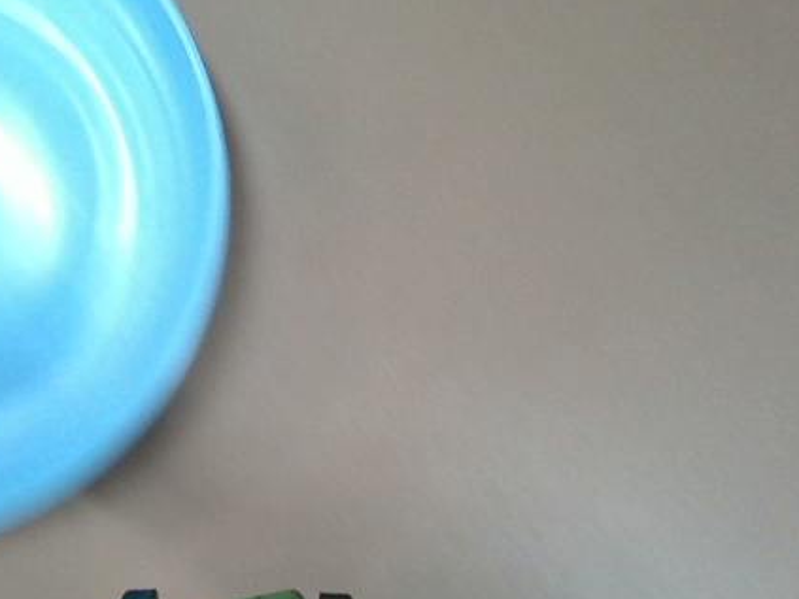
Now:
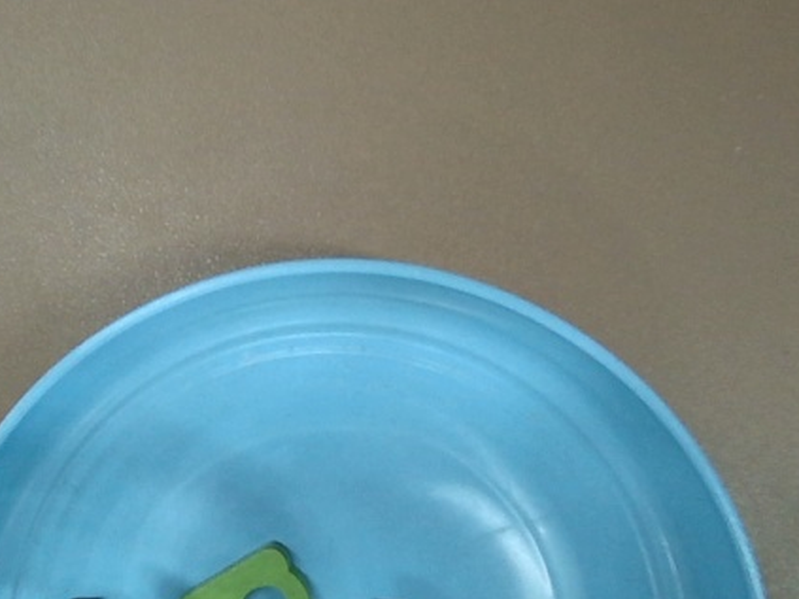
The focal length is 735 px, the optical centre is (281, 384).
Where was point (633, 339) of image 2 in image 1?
[207, 0]
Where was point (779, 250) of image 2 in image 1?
out of view
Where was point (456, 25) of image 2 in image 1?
out of view
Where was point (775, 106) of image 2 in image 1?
out of view
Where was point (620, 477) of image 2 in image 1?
[154, 84]
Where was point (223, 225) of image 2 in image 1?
out of view
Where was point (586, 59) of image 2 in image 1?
out of view
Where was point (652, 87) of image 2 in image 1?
out of view
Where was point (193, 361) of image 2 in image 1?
out of view
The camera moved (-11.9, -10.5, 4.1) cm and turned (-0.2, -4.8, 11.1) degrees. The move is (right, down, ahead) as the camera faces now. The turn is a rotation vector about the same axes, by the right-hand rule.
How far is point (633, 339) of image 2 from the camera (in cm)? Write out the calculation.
In image 1: (207, 0)
Lens distortion: small
Without the rotation = (207, 0) rotated by (0.2, 4.8, -11.1) degrees = (196, 16)
Parallax in x = 196 - 633 = -437 px
Pixels from centre = 196 - 281 = -85 px
Depth = (focal length · move right - pixels from centre · move ahead) / parallax = (735 · (-11.9) - (-85) · 4.1) / (-437) = (-8746.5 - (-348.5)) / (-437) = -8398 / (-437) = 19.2 cm
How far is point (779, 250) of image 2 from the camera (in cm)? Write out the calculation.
In image 1: out of view, so can't triangulate
Estimated depth ≈ 18.8 cm
